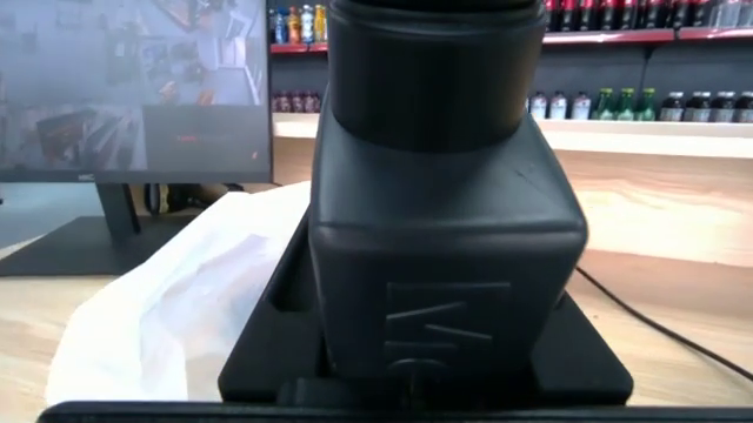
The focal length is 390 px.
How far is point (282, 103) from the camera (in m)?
1.86
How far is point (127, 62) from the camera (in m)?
0.48
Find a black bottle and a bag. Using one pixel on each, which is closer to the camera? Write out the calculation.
Black bottle: pixel (445, 209), depth ≈ 5.2 cm
Bag: pixel (150, 336), depth ≈ 23.6 cm
Depths: 5.2 < 23.6
Answer: black bottle
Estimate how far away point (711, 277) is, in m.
0.45
